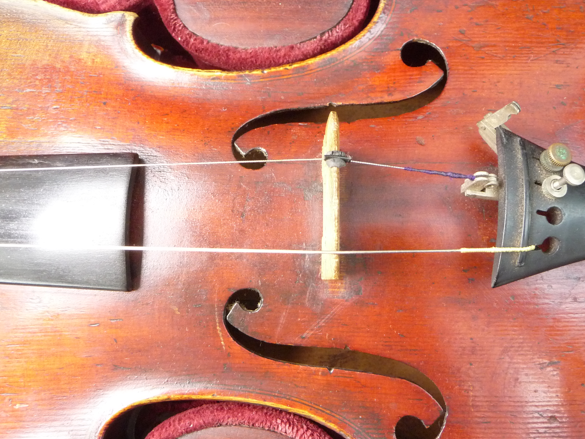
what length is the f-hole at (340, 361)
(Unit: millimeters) around 72 millimeters
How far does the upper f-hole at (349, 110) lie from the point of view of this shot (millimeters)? around 156 millimeters
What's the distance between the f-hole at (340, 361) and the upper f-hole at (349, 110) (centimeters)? around 7.5 centimeters
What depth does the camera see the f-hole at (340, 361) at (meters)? around 0.151 meters
